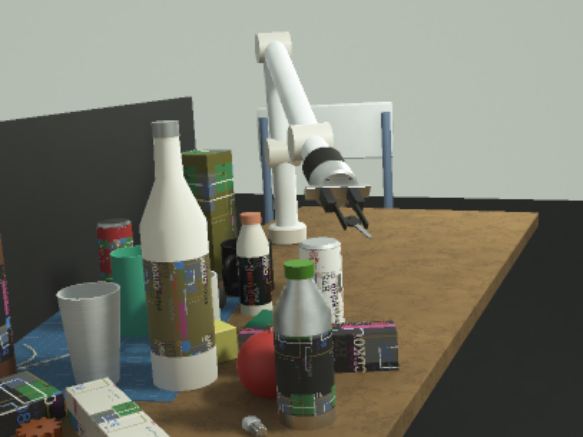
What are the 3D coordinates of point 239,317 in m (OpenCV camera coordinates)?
(-0.074, 0.142, 1.163)

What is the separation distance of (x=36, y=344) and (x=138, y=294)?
155mm

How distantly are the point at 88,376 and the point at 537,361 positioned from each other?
198.2 cm

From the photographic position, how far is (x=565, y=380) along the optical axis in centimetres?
245.0

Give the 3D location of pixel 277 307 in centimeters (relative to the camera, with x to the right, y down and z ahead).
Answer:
(-1.4, 8.8, 80.0)

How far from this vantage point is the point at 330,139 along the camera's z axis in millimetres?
1269

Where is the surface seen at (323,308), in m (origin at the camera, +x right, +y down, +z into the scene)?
(0.031, 0.088, 0.793)

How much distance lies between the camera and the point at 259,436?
0.789 m

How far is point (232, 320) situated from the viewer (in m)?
1.152

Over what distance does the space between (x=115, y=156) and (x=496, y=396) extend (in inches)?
51.82

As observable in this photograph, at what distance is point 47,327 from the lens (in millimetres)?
1160

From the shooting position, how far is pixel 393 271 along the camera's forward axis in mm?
1360

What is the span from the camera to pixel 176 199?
34.78 inches

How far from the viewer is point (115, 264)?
3.562 ft

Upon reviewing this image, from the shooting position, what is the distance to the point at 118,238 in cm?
119.8
